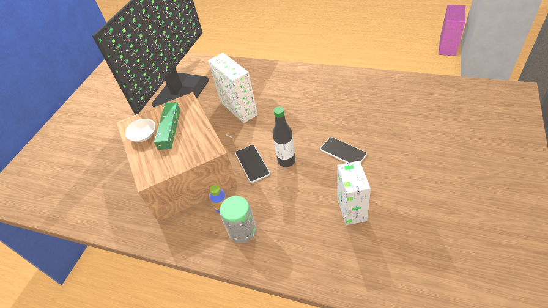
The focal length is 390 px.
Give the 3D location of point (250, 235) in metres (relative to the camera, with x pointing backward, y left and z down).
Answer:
(-1.107, 0.067, 0.232)

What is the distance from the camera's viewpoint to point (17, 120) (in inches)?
57.77

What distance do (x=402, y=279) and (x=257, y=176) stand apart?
52.8cm

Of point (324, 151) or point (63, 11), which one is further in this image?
point (63, 11)

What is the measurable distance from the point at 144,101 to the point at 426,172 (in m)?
0.986

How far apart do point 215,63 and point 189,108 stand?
20.0cm

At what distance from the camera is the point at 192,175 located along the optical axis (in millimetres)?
1139

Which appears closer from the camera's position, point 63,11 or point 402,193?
point 402,193

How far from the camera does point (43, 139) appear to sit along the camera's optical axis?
152.7 cm

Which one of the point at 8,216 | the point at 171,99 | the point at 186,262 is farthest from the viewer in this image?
the point at 171,99

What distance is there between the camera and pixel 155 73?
141.9cm

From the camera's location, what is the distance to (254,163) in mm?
1302

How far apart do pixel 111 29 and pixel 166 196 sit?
0.538 meters

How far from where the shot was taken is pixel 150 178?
111.3 centimetres

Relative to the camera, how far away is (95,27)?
1760 mm

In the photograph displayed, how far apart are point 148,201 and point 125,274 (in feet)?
2.803

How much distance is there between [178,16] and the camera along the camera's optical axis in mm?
1486

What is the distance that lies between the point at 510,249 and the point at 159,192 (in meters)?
0.964

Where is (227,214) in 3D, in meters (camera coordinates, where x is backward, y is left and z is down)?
(-1.041, 0.124, 0.161)

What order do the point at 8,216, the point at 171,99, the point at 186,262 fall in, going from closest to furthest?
the point at 186,262 → the point at 8,216 → the point at 171,99

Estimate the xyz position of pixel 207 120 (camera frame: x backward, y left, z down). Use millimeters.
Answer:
(-1244, 214, -109)

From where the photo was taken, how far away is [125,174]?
53.26 inches
